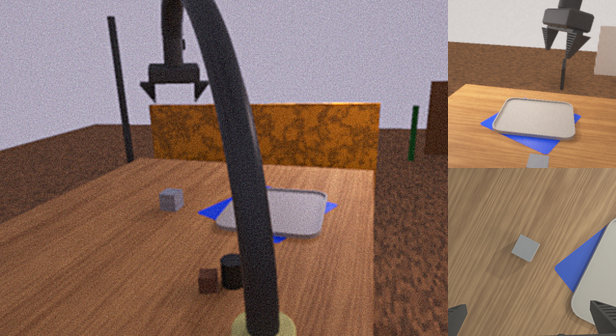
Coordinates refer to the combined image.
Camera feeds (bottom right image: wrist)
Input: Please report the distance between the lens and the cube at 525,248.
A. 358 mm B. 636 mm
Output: A
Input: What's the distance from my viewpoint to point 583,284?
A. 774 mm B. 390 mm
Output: B
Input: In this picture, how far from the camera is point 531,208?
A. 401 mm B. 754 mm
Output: A
